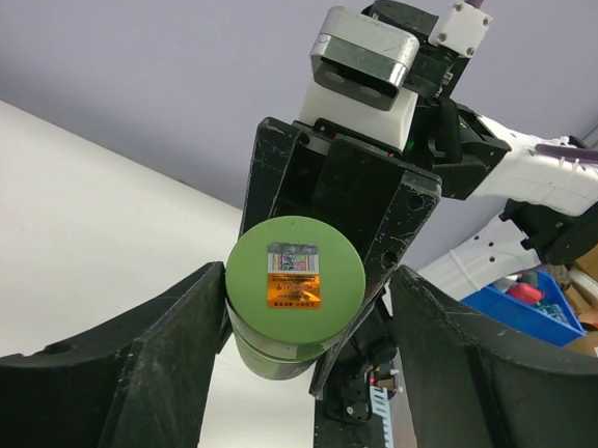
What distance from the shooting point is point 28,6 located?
649mm

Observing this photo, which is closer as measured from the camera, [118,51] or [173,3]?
[173,3]

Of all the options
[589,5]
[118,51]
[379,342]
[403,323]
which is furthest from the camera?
[118,51]

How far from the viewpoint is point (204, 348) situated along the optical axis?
4.82 inches

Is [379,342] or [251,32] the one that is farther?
[251,32]

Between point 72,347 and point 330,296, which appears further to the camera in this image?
point 330,296

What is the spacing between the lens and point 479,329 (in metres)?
0.087

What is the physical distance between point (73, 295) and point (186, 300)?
486 millimetres

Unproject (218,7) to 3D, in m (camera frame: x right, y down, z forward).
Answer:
(-0.127, -0.341, 0.636)

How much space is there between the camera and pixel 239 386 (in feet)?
1.765

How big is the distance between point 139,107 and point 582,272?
3.340 metres

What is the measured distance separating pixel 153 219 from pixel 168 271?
105 mm

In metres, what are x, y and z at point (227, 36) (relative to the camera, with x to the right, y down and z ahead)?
(-0.116, -0.307, 0.662)

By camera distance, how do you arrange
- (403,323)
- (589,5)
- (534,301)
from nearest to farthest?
(403,323), (589,5), (534,301)

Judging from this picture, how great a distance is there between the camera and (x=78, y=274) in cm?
53.5

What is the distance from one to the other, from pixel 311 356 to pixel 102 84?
740mm

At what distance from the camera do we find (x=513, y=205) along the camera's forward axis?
0.490 m

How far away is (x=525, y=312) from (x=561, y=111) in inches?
17.47

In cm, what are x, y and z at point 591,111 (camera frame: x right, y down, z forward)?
(50.5, -19.4, 68.7)

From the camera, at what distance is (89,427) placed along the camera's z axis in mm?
61

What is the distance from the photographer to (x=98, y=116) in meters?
0.760

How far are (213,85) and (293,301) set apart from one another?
65.5cm

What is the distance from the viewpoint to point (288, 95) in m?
0.719
